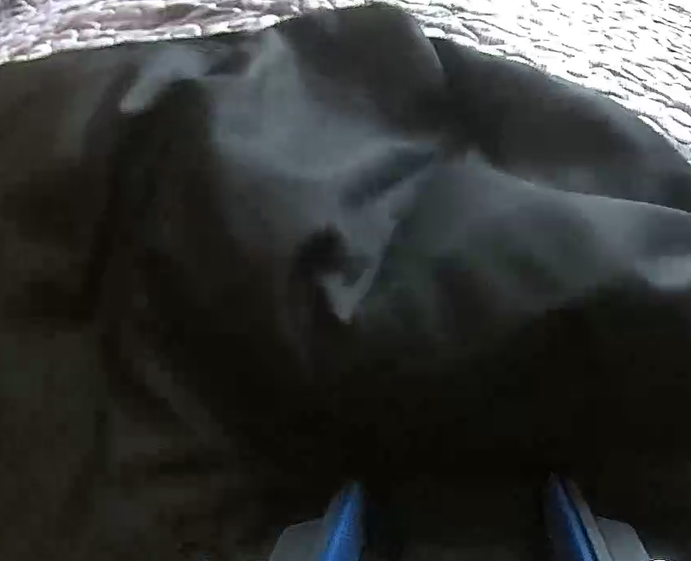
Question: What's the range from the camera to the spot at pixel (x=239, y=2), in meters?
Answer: roughly 0.294 m

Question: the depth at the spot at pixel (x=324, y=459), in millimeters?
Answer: roughly 123 mm

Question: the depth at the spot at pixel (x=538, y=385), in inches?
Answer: roughly 4.2 in

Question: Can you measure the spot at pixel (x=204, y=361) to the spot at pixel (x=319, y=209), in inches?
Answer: roughly 2.0 in

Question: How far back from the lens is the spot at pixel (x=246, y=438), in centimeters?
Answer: roughly 12.6 cm

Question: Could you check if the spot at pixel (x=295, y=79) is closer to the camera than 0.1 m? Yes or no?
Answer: no

